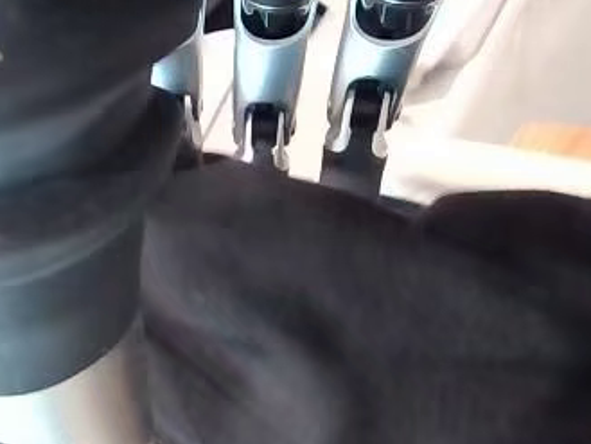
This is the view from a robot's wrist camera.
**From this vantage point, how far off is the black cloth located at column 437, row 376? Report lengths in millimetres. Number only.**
136

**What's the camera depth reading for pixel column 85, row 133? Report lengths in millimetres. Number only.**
56

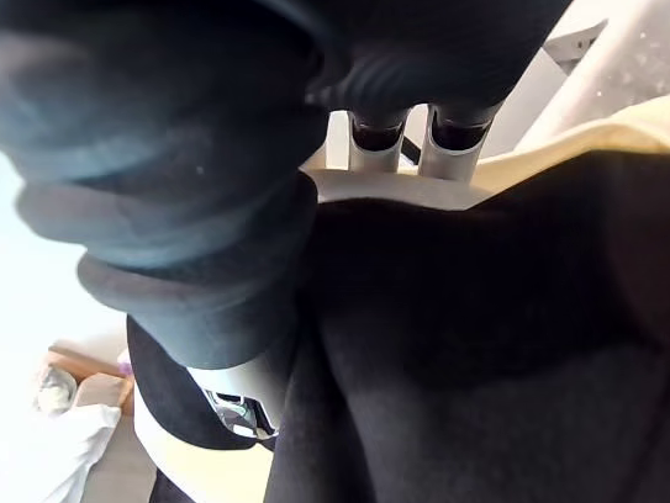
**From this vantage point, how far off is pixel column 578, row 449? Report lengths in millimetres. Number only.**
102

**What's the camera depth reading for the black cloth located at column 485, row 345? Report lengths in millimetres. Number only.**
97

